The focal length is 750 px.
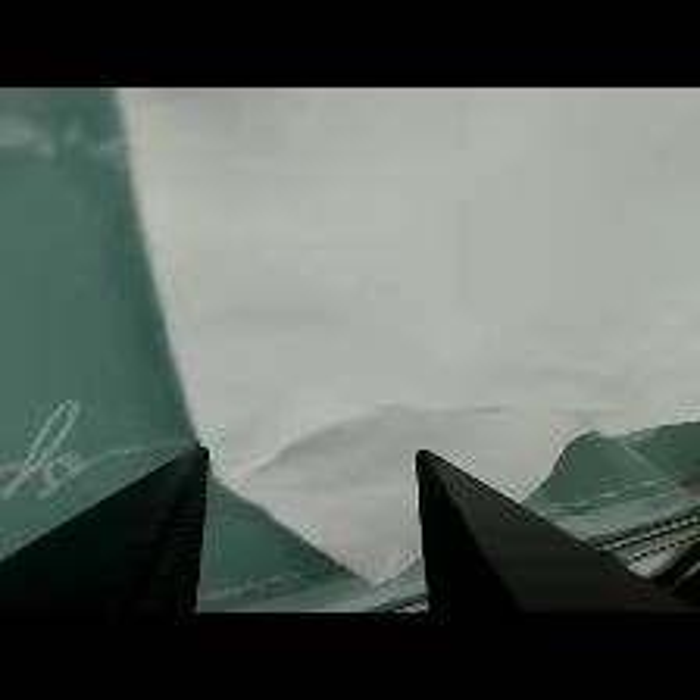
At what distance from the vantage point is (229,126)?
193 millimetres

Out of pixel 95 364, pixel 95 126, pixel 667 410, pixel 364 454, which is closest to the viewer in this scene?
pixel 95 126

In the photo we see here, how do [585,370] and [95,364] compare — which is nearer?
[95,364]

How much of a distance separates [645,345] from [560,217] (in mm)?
131

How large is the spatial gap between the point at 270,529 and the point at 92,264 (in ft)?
0.561

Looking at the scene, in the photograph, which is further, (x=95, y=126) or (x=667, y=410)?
(x=667, y=410)

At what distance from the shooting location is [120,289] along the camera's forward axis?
211mm

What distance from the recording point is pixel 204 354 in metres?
0.243

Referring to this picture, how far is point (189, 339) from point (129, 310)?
2.4 centimetres

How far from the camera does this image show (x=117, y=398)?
0.236 meters

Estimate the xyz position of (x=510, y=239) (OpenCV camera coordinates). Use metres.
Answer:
(0.068, -0.045, 0.275)

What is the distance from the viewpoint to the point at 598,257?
30.7cm

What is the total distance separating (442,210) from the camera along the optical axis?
0.249 m

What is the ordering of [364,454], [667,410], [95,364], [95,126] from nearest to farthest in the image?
[95,126] → [95,364] → [364,454] → [667,410]

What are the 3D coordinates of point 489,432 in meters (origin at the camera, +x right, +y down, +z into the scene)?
(0.079, 0.034, 0.366)

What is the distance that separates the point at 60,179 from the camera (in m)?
0.183

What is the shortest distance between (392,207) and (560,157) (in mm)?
66

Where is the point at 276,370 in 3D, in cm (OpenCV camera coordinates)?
(-1.7, 0.3, 26.3)

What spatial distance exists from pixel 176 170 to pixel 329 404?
0.408 feet

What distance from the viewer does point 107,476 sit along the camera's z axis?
0.261 m

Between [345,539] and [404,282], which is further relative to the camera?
[345,539]

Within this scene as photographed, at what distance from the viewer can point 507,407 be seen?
357 millimetres

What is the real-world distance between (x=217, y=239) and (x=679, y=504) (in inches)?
19.62
